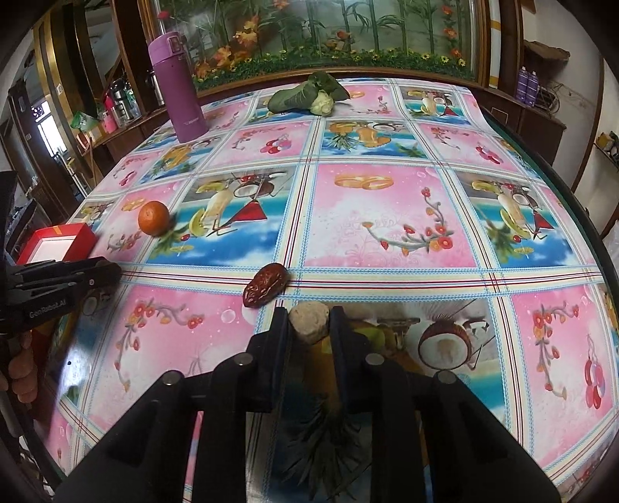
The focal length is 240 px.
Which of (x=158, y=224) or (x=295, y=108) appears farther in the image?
(x=295, y=108)

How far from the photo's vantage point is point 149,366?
0.390 feet

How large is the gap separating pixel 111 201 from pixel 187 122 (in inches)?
7.70

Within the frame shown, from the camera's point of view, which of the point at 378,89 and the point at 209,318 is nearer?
the point at 209,318

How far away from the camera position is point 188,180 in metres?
0.262

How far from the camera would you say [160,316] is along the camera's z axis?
0.144 meters

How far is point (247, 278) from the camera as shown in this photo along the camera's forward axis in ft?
0.514

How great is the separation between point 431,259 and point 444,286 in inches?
0.89

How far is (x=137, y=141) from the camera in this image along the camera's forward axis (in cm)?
111.0

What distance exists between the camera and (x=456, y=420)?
0.044 m

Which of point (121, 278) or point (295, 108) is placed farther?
point (295, 108)

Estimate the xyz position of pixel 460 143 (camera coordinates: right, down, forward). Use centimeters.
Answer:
(21.5, -15.6, 25.5)

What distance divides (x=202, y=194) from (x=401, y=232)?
200 mm

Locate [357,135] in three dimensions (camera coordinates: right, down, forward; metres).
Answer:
(0.066, -0.157, 0.279)

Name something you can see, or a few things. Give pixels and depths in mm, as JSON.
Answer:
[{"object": "beige rough chunk", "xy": [310, 323], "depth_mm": 118}, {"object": "wrinkled red date", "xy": [265, 289], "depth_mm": 136}]

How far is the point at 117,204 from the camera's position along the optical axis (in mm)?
273

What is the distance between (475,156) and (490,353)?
0.253 meters

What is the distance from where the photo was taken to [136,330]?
0.137 meters
